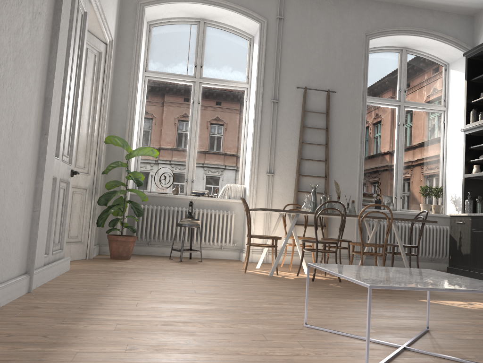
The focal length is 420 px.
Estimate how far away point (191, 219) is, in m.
6.045
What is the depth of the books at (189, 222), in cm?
604.8
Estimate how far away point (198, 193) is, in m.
6.636
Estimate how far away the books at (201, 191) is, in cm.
666.4
